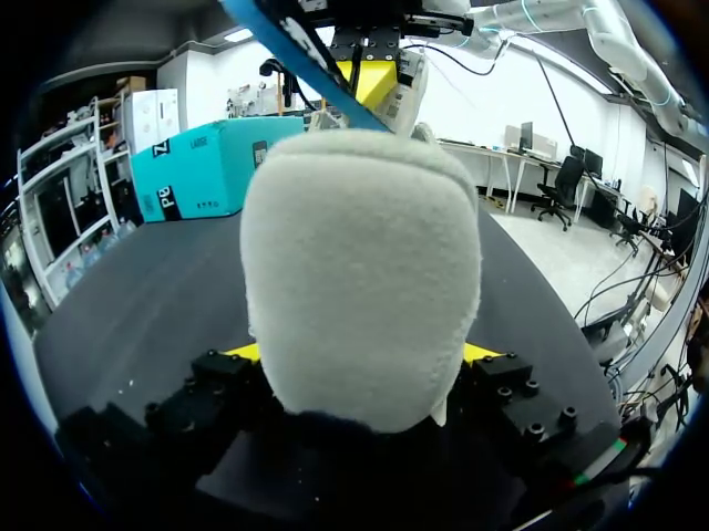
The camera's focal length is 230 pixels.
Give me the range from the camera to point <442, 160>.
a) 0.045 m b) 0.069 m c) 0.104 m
a) 0.045 m
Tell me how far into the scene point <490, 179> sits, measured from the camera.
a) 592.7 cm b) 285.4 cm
b) 285.4 cm
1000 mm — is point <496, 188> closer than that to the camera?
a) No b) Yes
a) No
